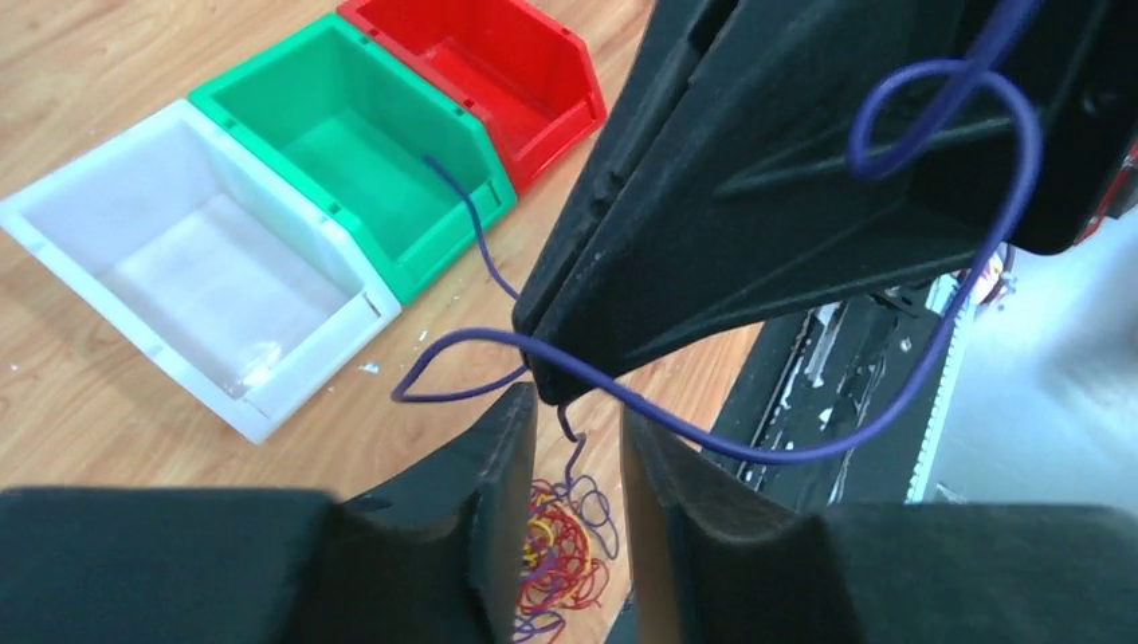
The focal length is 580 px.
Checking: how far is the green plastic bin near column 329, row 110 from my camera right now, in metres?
Its depth is about 0.457m.
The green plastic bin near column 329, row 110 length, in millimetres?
184mm, roughly.
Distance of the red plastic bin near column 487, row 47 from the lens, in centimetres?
49.8cm from the camera.
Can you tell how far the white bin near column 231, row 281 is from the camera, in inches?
It's 15.6in away.
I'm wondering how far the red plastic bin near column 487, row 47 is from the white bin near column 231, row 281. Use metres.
I'd say 0.283m.
